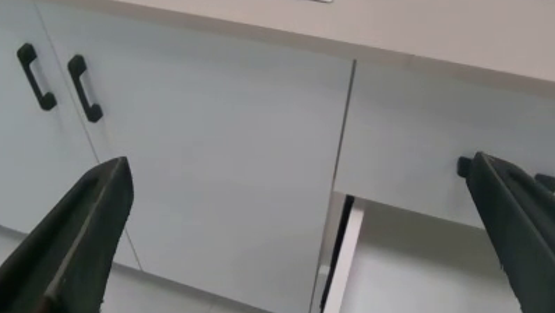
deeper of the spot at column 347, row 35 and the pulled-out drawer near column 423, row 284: The pulled-out drawer near column 423, row 284
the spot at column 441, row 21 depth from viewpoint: 0.456 m
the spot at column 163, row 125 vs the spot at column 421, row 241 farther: The spot at column 421, row 241
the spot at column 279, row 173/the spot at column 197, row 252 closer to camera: The spot at column 279, row 173
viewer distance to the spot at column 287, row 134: 0.553 m
